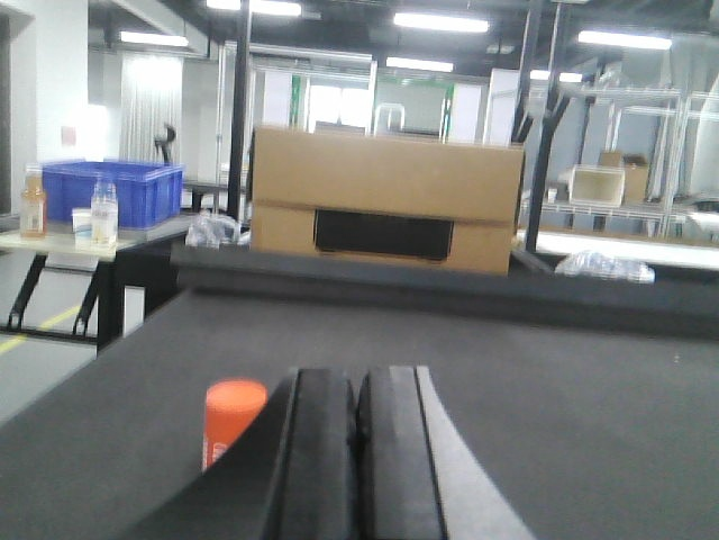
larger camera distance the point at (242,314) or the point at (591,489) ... The point at (242,314).
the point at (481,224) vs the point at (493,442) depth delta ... 0.422 m.
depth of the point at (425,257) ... 0.960 m.
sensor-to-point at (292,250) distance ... 0.957 m.
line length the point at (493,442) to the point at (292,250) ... 0.517 m.
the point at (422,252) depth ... 0.959 m.
